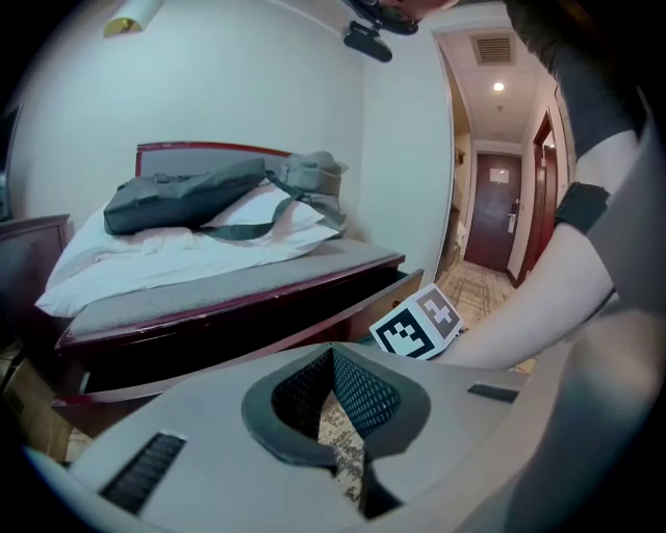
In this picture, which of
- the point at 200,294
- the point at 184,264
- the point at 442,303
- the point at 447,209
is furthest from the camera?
the point at 447,209

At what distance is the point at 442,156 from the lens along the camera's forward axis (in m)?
0.691

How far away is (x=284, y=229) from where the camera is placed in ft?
1.262

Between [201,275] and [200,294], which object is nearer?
[200,294]

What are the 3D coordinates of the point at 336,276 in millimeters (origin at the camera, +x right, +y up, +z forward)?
(23, -26, 356)

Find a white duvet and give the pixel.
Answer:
[156, 256]

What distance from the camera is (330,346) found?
98 mm

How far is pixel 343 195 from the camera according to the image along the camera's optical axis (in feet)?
3.564

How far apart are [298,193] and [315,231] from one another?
0.195 meters

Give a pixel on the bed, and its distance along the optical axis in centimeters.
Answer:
(240, 287), 25.5 centimeters

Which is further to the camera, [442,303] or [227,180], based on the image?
[227,180]

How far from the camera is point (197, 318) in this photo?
0.181 m

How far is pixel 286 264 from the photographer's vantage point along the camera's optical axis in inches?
14.11

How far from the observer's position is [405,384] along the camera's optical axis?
0.056 meters

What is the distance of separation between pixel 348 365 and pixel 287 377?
3.5 centimetres

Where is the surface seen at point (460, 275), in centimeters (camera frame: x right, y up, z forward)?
(171.1, -13.2, 166.5)

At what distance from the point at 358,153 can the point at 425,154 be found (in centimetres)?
49.4

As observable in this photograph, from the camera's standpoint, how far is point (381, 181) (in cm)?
102.9

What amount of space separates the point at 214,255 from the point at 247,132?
2.196ft
